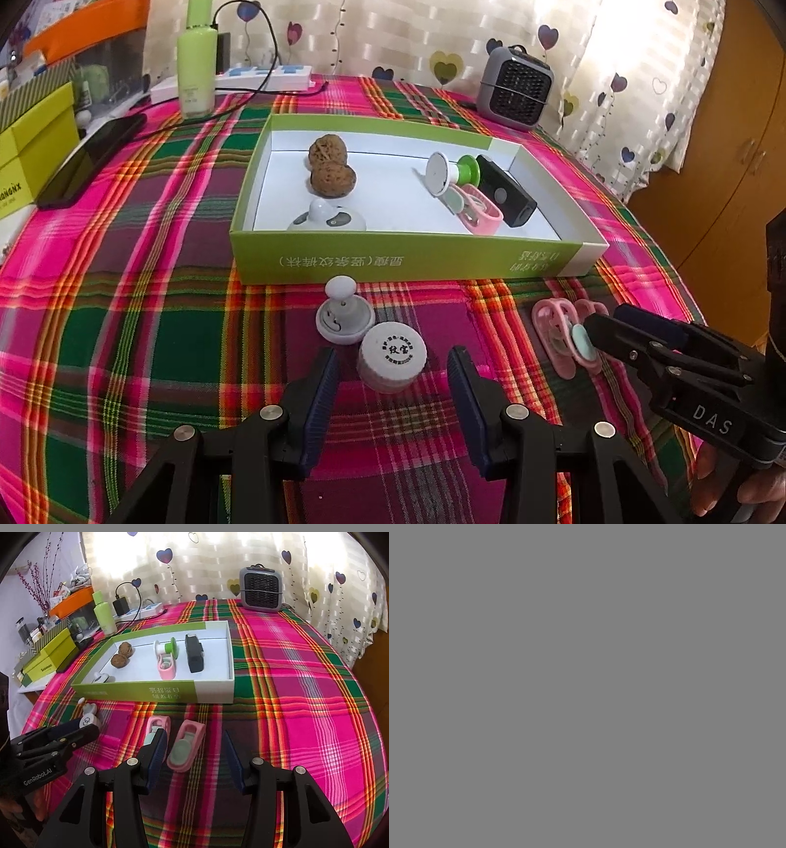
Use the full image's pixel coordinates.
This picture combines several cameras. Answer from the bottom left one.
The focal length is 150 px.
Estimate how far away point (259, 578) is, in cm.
26.3
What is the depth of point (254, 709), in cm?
14.7
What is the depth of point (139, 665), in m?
0.233
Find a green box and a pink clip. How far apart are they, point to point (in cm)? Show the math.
Green box: pixel (136, 691), depth: about 16.2 cm
Pink clip: pixel (185, 748), depth: about 11.2 cm
Gap in the image plane: about 7.4 cm
Depth gap = 16.2 - 11.2 = 5.0 cm
Straight-line distance = sqrt(gap in the image plane^2 + depth gap^2) = sqrt(7.4^2 + 5.0^2) = 8.9 cm
